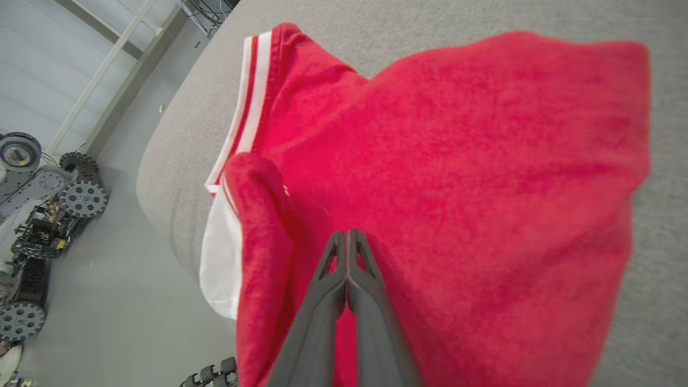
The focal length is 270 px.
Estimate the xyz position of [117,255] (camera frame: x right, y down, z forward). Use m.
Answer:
(-1.093, 0.192, 1.256)

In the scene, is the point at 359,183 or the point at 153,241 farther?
the point at 153,241

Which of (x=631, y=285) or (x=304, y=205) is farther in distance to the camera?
(x=304, y=205)

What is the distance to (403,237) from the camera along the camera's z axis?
0.11m

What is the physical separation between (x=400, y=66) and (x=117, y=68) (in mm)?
2482

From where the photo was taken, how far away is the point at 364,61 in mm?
185

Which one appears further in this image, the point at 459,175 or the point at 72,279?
the point at 72,279

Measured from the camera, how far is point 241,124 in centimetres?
16.5

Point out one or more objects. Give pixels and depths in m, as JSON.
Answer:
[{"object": "garment", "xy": [457, 177], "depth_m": 0.102}]

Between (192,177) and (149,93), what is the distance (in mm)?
2020

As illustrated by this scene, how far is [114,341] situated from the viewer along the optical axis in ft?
3.46

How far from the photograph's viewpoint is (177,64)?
1666mm

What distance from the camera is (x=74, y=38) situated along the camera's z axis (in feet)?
5.21

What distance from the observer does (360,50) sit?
19.2cm

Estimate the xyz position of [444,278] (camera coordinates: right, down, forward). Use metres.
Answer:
(0.037, 0.023, 0.099)

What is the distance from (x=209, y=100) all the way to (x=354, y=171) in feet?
0.91

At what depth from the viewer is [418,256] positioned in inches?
4.12

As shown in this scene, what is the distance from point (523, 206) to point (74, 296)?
195.2 centimetres
